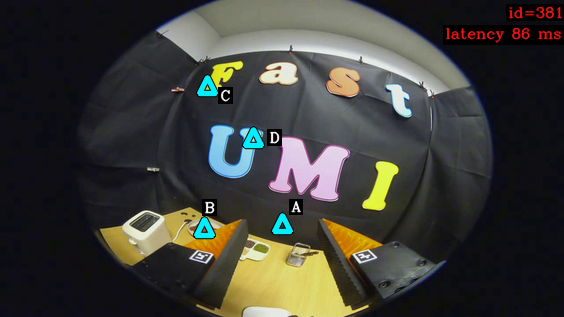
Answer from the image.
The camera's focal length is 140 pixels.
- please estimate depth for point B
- Somewhere near 23.8 inches.
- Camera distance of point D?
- About 28.6 inches from the camera.
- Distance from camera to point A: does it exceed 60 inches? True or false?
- false
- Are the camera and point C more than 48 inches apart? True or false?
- false
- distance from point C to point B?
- They're about 42.7 inches apart.
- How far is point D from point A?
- I'd say 21.2 inches.
